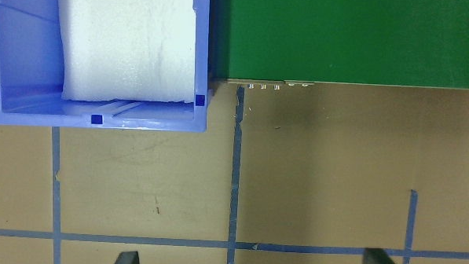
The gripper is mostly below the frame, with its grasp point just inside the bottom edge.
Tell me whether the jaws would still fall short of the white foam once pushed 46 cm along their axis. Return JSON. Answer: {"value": false}
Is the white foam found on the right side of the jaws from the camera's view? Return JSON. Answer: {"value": false}
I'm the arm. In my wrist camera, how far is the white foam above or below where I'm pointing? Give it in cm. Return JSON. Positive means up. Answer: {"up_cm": 15.8}
